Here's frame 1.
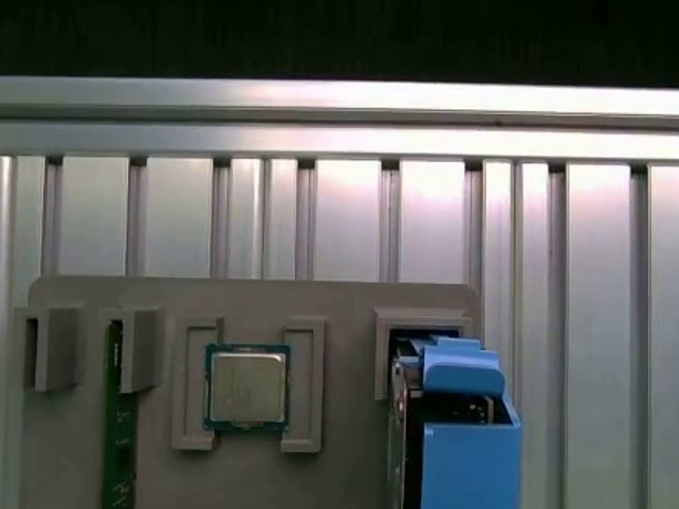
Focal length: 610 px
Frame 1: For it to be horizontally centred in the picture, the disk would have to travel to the left.
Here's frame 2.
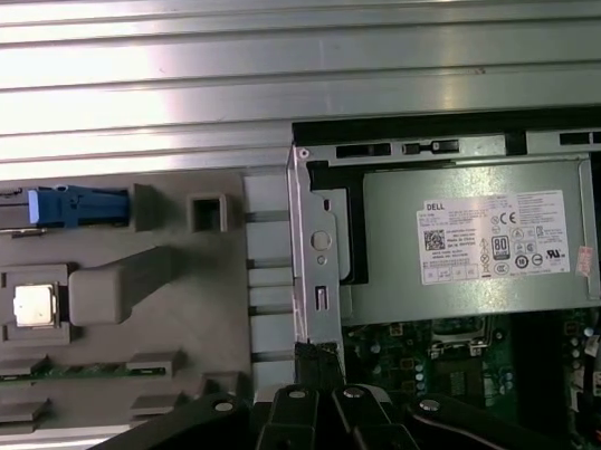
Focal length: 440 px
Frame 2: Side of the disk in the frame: left.
